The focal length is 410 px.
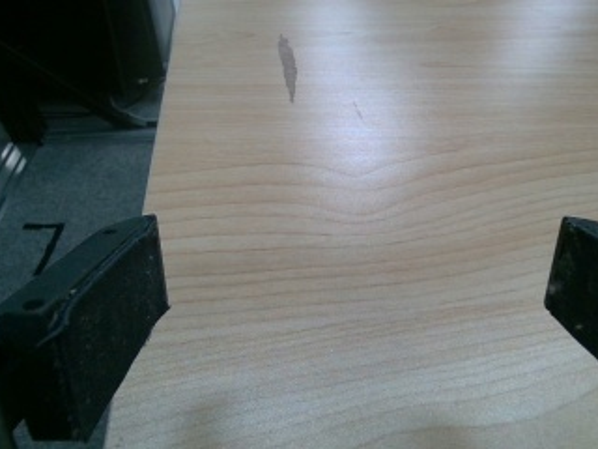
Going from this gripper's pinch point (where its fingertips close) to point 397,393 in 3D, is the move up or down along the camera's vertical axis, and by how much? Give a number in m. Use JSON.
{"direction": "down", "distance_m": 0.052}

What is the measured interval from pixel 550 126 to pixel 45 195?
1175 millimetres

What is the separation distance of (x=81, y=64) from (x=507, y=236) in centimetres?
130.4

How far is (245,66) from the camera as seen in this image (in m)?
0.293

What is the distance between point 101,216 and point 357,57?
3.010 feet

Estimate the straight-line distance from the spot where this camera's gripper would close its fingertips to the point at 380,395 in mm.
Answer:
60

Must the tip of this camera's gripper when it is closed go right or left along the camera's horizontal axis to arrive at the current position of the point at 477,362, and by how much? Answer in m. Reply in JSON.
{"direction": "right", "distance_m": 0.052}

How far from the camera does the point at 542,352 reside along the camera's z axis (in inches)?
5.87

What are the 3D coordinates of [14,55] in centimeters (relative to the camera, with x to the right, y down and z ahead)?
(-66.6, -39.6, 96.8)

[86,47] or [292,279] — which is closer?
[292,279]

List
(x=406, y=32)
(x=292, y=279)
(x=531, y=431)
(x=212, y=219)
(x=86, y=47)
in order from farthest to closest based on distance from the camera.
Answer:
(x=86, y=47), (x=406, y=32), (x=212, y=219), (x=292, y=279), (x=531, y=431)

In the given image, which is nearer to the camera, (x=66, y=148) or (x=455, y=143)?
(x=455, y=143)

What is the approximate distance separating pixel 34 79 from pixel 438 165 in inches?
45.73

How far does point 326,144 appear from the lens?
0.235m

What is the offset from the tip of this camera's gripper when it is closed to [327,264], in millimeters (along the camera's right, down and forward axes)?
(-1, 10, 65)

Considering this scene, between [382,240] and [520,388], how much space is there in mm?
80

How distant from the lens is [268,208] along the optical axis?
0.659ft

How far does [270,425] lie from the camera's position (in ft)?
0.438

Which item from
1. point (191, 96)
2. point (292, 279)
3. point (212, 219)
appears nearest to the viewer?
point (292, 279)

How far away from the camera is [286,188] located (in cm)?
21.0

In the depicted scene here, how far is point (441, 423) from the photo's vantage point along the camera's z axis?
13.3 cm

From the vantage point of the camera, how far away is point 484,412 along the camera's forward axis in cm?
13.5

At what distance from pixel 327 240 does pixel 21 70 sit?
114.6cm

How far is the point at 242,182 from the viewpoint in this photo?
21.3 cm

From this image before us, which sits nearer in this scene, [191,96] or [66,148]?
[191,96]

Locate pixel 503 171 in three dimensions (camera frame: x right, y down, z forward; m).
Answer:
(0.113, -0.030, 0.220)

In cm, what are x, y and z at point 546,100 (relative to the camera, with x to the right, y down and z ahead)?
(16.9, -8.5, 26.8)
